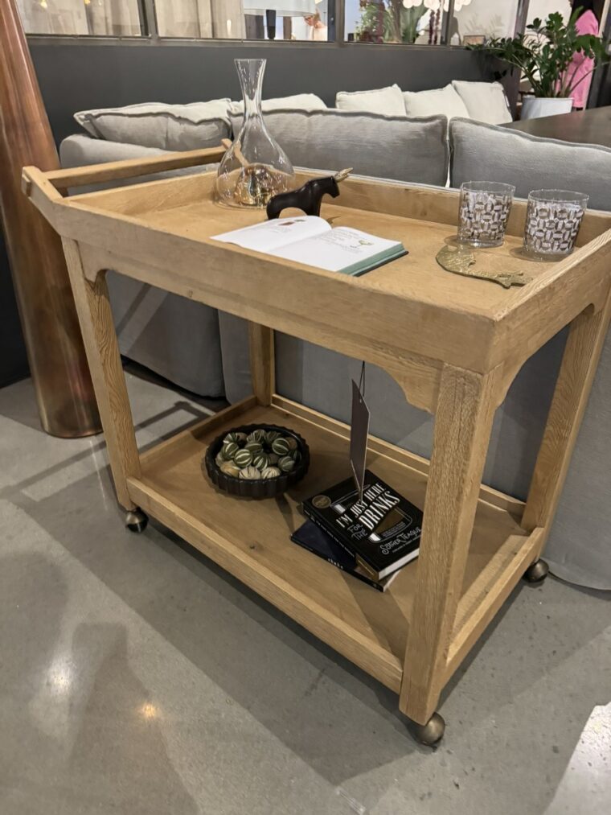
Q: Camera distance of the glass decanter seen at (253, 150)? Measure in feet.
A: 5.3 ft
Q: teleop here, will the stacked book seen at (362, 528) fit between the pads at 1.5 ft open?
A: Yes
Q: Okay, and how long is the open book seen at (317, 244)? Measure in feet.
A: 1.0 ft
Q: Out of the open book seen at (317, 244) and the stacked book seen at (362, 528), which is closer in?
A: The open book
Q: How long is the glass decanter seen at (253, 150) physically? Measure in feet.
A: 1.0 ft
